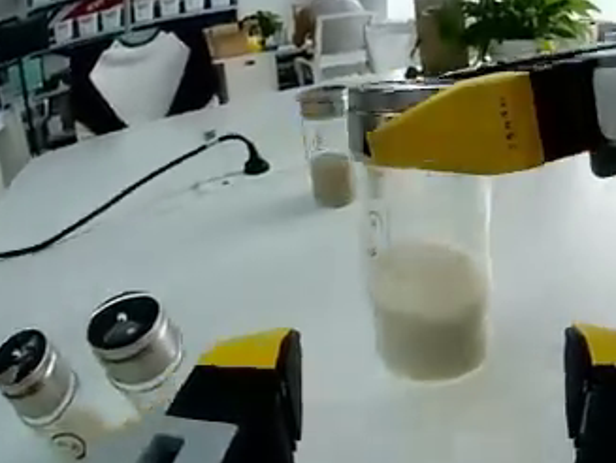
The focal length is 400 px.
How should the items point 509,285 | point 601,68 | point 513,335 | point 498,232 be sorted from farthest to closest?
point 498,232 > point 509,285 > point 513,335 > point 601,68

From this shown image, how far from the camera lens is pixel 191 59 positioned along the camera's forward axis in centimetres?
110.8

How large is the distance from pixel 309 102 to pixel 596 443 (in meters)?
0.378

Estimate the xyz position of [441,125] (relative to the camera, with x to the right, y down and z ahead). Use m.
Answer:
(0.034, -0.027, 0.094)

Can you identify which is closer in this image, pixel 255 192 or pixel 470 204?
pixel 470 204

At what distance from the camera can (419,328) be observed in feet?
0.477

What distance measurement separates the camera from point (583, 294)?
0.241 meters

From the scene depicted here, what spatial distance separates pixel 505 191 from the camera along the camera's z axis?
40.4 centimetres

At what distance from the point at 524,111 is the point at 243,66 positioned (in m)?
2.919

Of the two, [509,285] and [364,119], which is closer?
[364,119]

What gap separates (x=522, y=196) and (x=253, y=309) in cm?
30.2

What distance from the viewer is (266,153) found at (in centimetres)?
64.3

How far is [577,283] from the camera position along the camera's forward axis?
25.2 cm

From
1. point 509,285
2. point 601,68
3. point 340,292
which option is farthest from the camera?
point 340,292

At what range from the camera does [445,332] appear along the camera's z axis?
144 millimetres

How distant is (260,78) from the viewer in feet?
9.140

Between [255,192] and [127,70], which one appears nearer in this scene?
[255,192]

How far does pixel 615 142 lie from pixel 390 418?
0.606 ft

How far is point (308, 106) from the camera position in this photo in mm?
389

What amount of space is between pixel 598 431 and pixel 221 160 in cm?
63.4

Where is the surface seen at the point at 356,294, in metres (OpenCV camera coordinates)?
(0.036, 0.049, 0.307)

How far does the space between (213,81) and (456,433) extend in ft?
3.809

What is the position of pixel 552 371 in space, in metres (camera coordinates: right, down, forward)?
(0.138, 0.093, 0.196)
